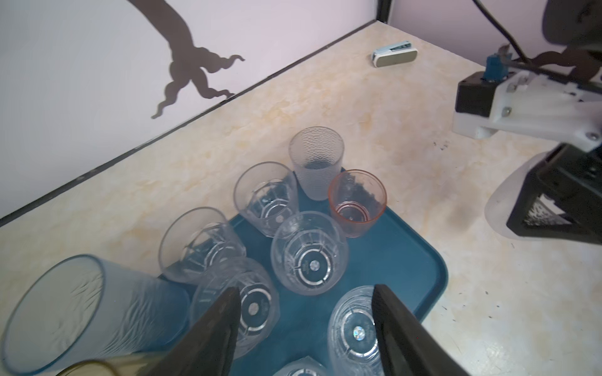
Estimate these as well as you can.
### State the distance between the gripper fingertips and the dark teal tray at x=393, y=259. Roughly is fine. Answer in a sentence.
Measured from the fingertips, the dark teal tray at x=393, y=259 is 10 inches away.

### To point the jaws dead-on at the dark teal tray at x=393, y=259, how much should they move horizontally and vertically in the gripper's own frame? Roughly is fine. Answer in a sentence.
Aligning the claw with the dark teal tray at x=393, y=259 in gripper coordinates takes 5 inches right and 6 inches down.

